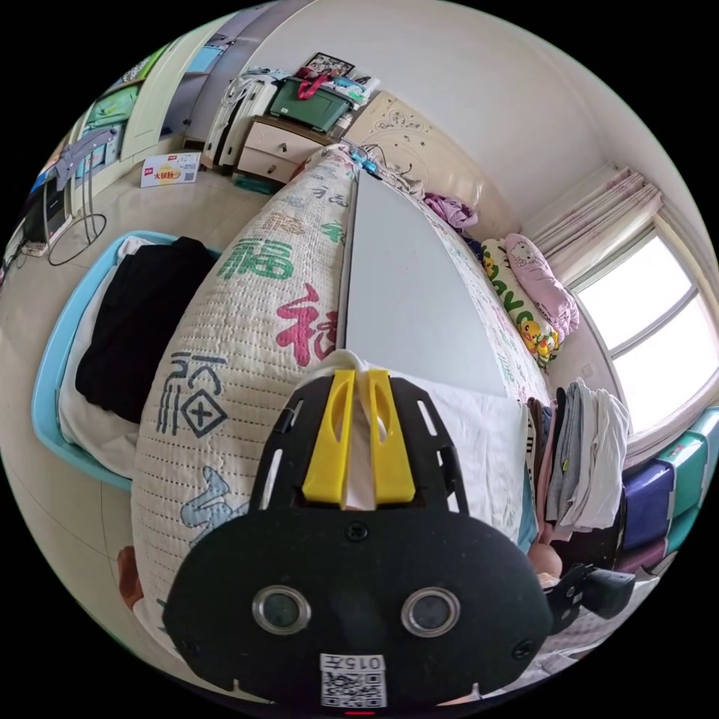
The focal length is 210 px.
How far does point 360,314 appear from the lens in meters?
0.249

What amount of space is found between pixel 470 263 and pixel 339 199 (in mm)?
922

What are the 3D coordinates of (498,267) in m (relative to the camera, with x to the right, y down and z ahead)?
(0.986, -0.703, 1.222)

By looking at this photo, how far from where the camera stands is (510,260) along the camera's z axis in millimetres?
1191

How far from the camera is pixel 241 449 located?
0.427 ft

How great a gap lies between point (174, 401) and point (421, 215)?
3.998 ft

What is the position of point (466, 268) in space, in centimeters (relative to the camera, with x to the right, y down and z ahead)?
(50.2, -46.4, 86.9)

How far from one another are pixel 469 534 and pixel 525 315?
141.7 cm

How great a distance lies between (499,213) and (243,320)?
2.494m

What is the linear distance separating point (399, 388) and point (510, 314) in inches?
54.75

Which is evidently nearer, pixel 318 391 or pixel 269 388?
pixel 318 391

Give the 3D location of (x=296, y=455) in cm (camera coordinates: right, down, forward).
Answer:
(-2.4, 3.3, 7.1)

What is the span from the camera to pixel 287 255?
0.250 m

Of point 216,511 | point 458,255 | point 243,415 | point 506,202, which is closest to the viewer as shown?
point 216,511

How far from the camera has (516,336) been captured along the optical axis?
920 mm

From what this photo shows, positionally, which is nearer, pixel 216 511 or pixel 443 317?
pixel 216 511

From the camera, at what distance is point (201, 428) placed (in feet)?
0.397

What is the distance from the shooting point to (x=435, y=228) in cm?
96.4

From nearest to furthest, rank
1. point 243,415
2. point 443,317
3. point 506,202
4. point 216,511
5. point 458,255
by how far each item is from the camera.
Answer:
point 216,511, point 243,415, point 443,317, point 458,255, point 506,202

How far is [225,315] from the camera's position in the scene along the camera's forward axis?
0.169 metres

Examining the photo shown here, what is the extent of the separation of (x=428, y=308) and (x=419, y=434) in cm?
33.1

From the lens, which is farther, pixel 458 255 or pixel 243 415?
pixel 458 255

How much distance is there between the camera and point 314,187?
1.409ft
